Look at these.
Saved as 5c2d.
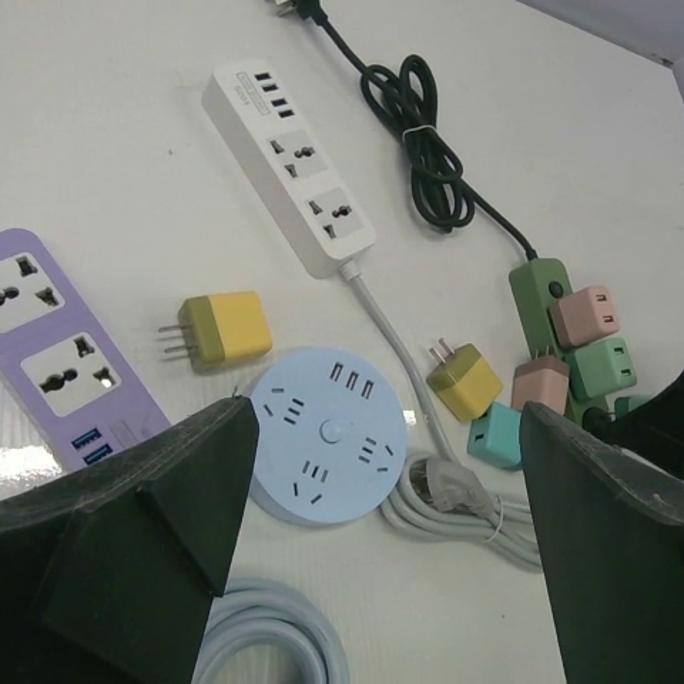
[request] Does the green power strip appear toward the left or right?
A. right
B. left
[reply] A
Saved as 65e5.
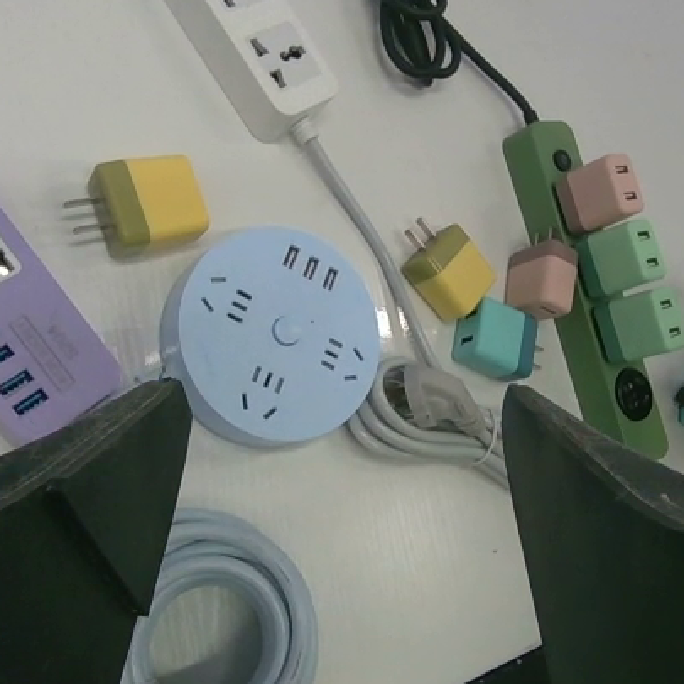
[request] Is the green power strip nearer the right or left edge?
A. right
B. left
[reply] A
